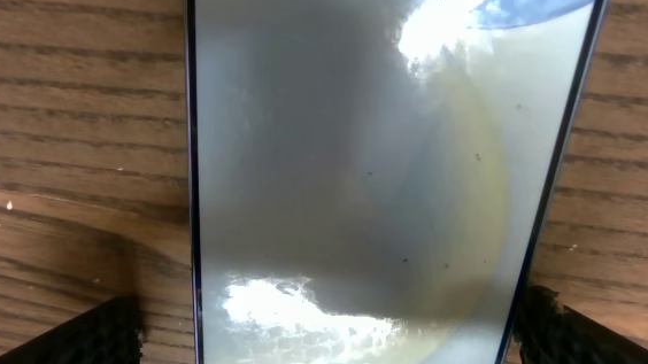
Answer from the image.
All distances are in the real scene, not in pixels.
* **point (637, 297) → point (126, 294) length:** 131 millimetres
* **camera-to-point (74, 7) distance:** 74 millimetres
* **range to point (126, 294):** 94 millimetres
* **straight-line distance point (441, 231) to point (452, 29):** 41 millimetres
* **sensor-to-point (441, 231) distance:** 82 millimetres
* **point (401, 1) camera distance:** 69 millimetres
